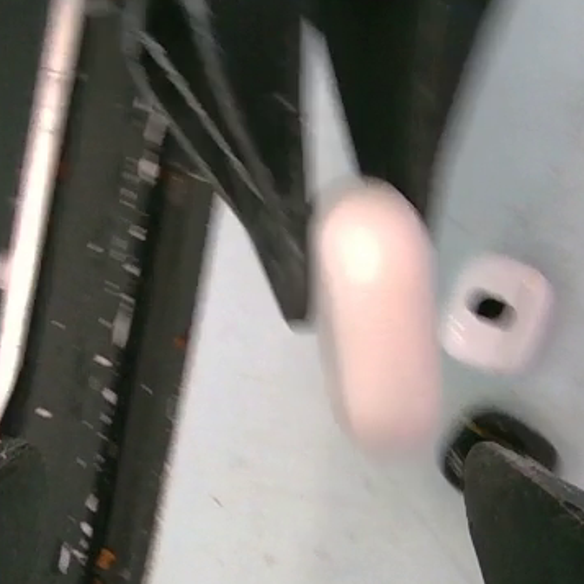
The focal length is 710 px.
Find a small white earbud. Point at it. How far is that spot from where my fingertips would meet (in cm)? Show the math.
Where the fingertips would meet: at (252, 457), depth ≈ 14.9 cm
Small white earbud: at (368, 239), depth ≈ 15.6 cm
Ahead = object depth − fingertip depth = 15.6 − 14.9 = 0.7 cm
Right of the fingertips ≈ 2.6 cm
Down from the fingertips ≈ -4.7 cm
Straight-line distance = √(ahead² + right² + down²) = √(0.7² + 2.6² + (-4.7)²) = 5.4 cm
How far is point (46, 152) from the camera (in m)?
0.341
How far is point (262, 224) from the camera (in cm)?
17.4
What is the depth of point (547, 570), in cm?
10.6
